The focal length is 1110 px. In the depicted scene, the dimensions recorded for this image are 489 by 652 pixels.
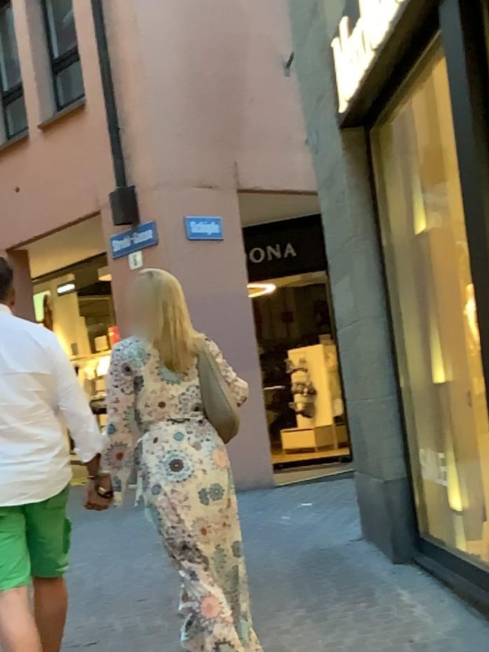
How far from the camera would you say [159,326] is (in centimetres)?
420

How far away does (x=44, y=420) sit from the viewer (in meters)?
3.94

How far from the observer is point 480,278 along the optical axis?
13.2 ft

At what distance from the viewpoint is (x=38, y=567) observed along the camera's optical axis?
13.1 feet

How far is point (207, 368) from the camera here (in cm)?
424

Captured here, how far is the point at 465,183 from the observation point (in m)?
4.08

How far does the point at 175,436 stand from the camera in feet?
13.6

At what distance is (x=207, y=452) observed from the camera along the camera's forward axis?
413 cm

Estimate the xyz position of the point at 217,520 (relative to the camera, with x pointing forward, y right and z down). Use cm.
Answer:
(411, -10, 73)

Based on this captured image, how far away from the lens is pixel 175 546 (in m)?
4.09
